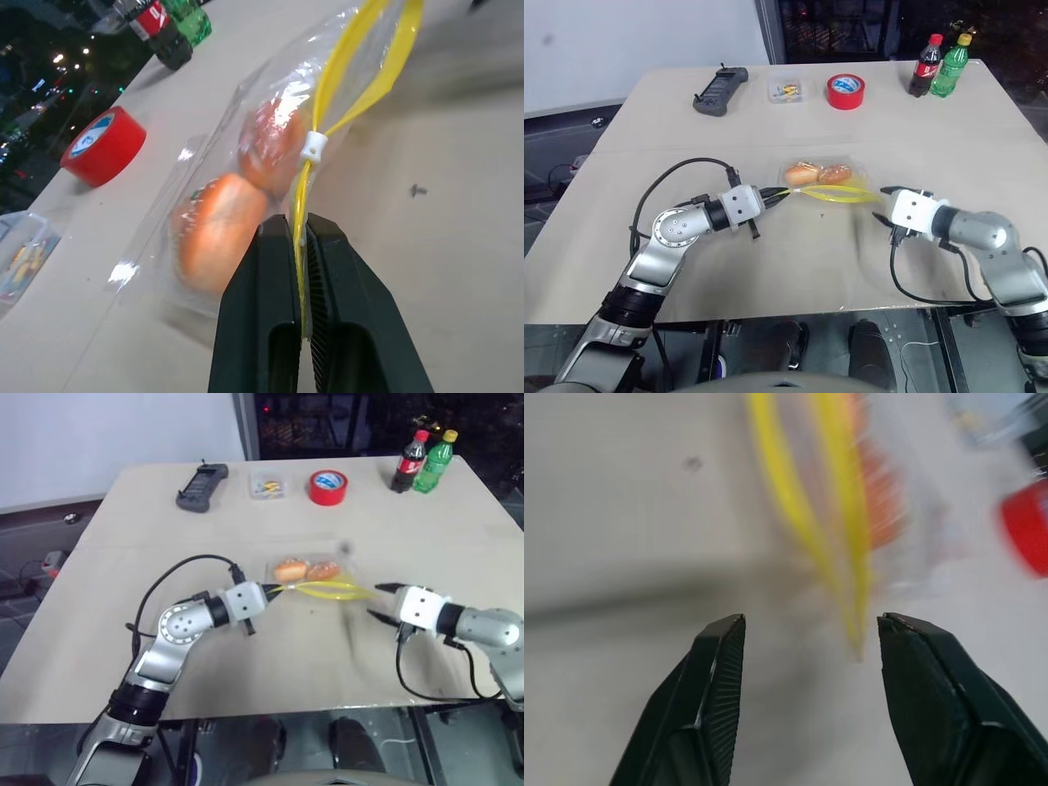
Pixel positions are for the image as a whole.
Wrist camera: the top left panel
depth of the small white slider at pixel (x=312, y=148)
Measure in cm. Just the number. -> 9.3
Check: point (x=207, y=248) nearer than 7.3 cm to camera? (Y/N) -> N
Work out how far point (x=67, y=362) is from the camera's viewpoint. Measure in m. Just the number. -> 0.229
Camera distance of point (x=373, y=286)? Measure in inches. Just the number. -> 2.6
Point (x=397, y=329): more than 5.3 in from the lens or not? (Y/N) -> N
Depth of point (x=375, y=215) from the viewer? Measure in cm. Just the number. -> 16.4
